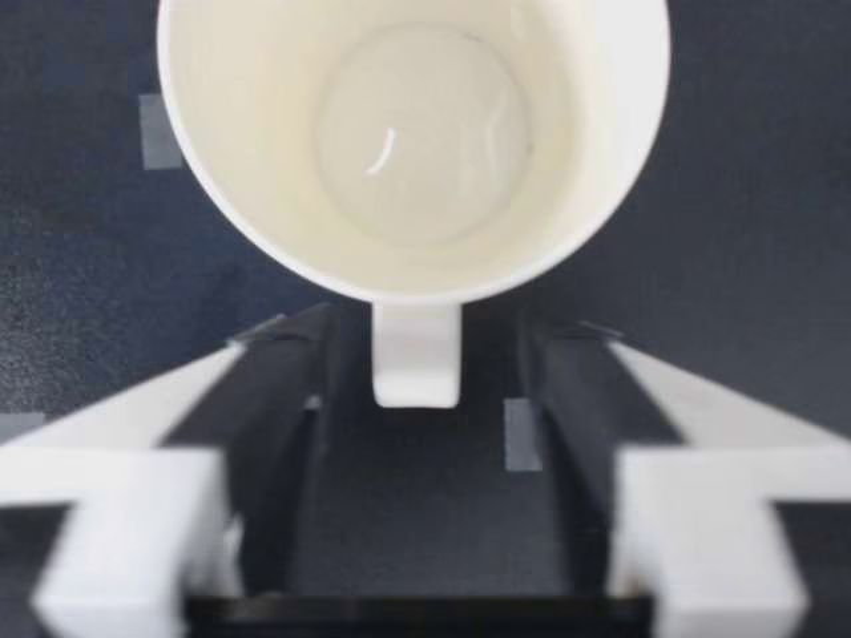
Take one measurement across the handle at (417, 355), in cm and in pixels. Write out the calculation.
True size: about 1.6 cm
Endpoints: (371, 355), (460, 355)
Size in pixels = 460 - 371 = 89 px
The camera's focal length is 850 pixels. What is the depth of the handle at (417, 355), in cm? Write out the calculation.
Depth = focal length * true size / size in pixels = 850 * 1.6 / 89 = 15.3 cm
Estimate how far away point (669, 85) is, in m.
0.216
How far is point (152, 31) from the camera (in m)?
0.217
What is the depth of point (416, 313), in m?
0.150
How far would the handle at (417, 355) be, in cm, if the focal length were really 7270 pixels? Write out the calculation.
Depth = focal length * true size / size in pixels = 7270 * 1.6 / 89 = 130.7 cm
